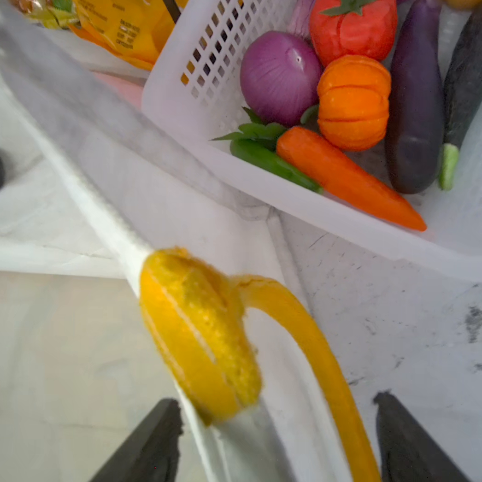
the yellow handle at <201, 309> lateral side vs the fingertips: Left
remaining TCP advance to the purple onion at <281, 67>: 220 mm
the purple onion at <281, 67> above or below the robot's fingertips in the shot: Above
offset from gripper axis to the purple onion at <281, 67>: 9 mm to the right and 87 mm up
